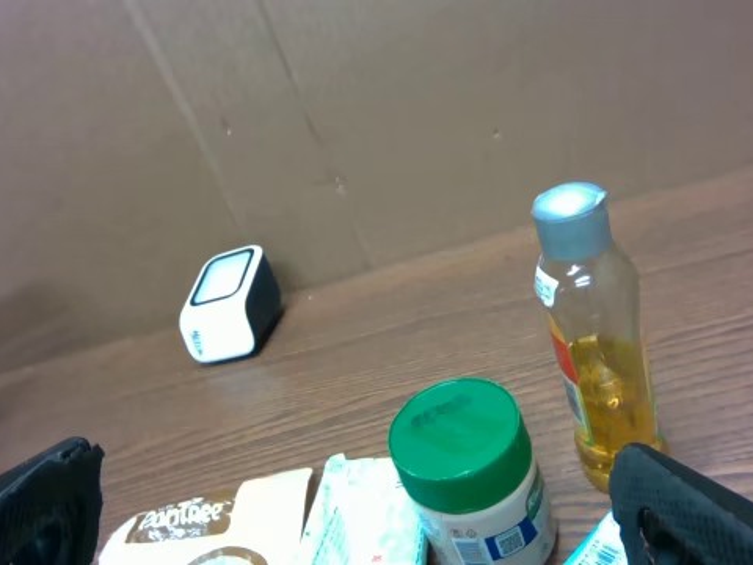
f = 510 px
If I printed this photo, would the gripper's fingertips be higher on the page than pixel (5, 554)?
yes
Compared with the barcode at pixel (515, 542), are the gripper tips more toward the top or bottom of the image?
top
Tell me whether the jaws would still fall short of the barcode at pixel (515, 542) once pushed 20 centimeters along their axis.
no
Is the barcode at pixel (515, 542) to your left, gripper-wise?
no
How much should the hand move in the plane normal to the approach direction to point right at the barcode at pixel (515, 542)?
6.7 centimeters right / 13.5 centimeters down
